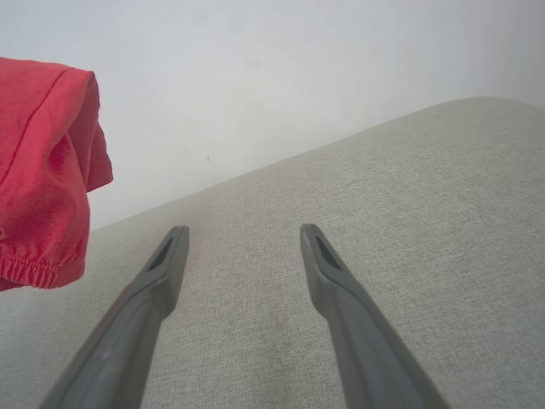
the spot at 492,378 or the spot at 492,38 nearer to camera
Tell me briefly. The spot at 492,378 is closer to the camera.
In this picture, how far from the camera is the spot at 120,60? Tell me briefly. Somewhere near 51.7 centimeters.
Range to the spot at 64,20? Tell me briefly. Depth: 47.7 centimeters.
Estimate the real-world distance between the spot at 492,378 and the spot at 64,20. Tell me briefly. approx 72.2 centimeters
